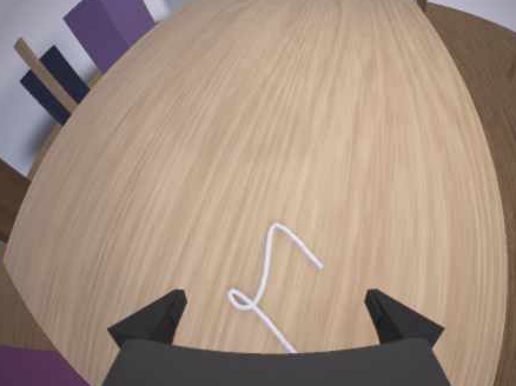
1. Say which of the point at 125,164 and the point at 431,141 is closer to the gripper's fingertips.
the point at 431,141
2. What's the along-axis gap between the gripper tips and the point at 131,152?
roughly 271 millimetres
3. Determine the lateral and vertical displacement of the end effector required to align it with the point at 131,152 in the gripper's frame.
252 millimetres to the left / 46 millimetres up
